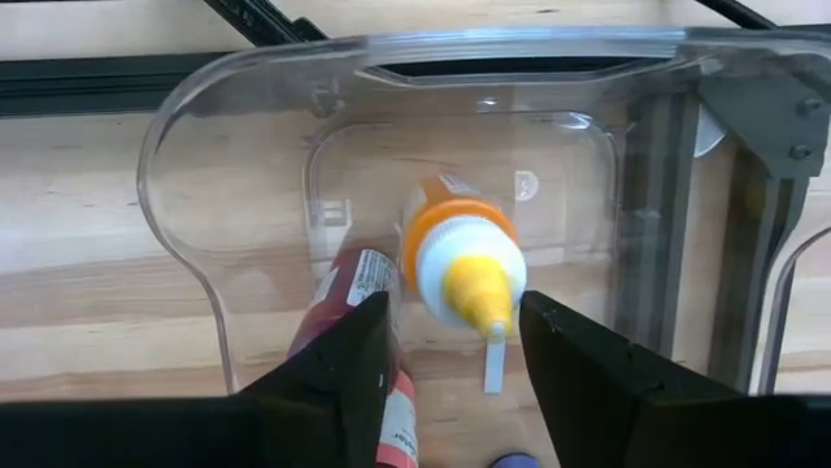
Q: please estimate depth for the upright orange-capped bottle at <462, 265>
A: approx. 100 millimetres
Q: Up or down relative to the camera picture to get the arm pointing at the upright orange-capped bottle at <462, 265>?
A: up
